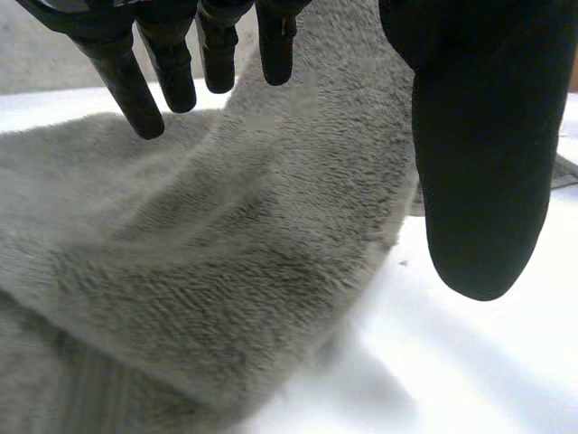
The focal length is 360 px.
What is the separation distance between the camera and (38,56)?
601 millimetres

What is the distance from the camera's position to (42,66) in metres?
0.61

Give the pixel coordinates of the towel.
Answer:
(227, 272)

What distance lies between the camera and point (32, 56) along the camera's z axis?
59.7 cm

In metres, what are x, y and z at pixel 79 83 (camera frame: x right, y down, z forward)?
(-0.387, -0.250, 0.645)

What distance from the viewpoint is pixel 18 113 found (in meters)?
0.55

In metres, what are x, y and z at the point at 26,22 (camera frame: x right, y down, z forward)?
(-0.430, -0.323, 0.576)

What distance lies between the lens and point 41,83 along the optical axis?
2.031ft

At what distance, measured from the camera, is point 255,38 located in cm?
75.5

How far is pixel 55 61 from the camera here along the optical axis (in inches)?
24.20

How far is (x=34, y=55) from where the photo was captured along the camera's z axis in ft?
1.96
